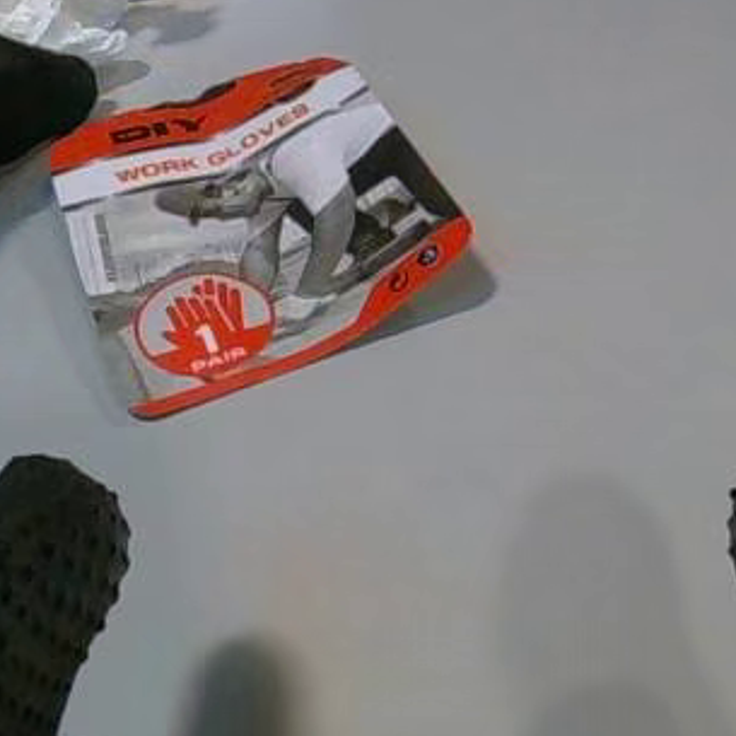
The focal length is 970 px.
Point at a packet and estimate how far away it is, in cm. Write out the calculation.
Location: (254, 220)
Edges: (82, 287), (424, 162)
Apparent span = √((424 - 82)² + (287 - 162)²) = 364 px
Physical span ≈ 7.1 cm
Depth = focal length × physical span / apparent span = 970 × 7.1 / 364 = 18.9 cm
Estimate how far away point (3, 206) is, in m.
0.224
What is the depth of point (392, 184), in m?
0.188
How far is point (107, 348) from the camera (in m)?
0.179
